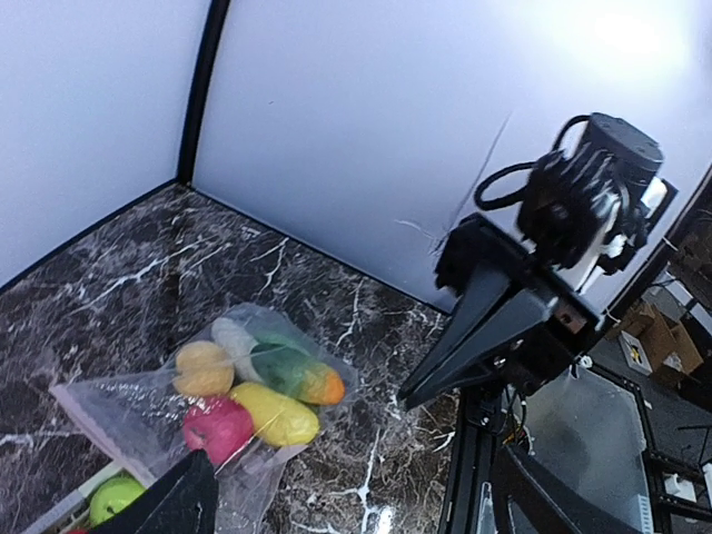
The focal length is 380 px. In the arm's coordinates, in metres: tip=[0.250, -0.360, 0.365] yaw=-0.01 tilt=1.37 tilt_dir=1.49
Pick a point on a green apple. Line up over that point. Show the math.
Green apple: pixel (117, 492)
Where the gripper would land: below the image
Gap right in the image ≈ -0.123 m
Gap up in the image ≈ 0.041 m
Image right, in the arm's axes = (cos(yaw), sin(yaw)) = (cos(-0.01), sin(-0.01)) = (1.000, -0.010)
Image up, in the arm's axes = (-sin(yaw), cos(yaw)) = (0.010, 1.000)
Move = gap right × image right + gap up × image up = -0.123 × (1.000, -0.010) + 0.041 × (0.010, 1.000) = (-0.123, 0.042) m
Target = tip + move = (0.250, -0.360) + (-0.123, 0.042) = (0.127, -0.318) m
Distance to move = √((-0.123)² + 0.042²) = 0.130 m
Lined up before the move (within 0.02 m)? 0.130 ≥ 0.02, so no
